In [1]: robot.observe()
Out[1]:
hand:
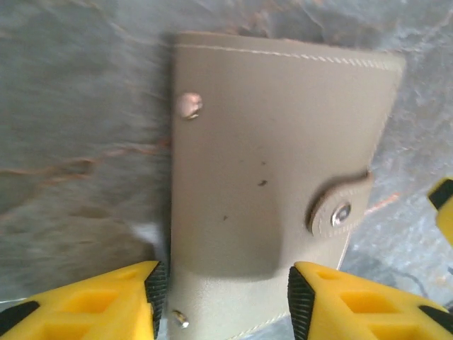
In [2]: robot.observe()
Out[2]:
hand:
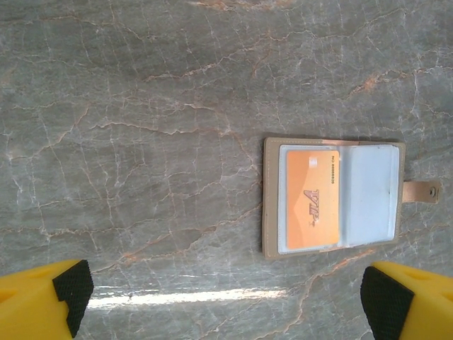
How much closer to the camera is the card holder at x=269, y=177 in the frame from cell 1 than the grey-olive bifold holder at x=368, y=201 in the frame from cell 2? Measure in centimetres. 17.9
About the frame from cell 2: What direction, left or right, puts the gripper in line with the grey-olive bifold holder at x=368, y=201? right
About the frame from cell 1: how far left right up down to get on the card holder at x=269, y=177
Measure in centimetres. 1.3 right; 3.4 up
